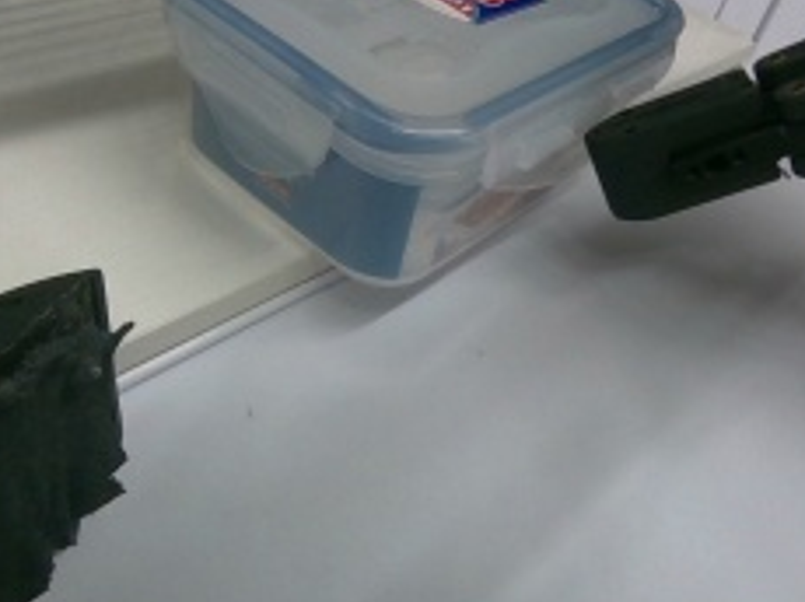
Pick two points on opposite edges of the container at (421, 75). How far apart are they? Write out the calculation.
True size ≈ 12.9 cm
Opposite edges: (195, 133), (675, 37)
Size in the image = sqrt((675 - 195)^2 + (133 - 37)^2) = 490 px
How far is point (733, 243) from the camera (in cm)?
25.1
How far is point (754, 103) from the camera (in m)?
0.166
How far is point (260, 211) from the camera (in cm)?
19.7
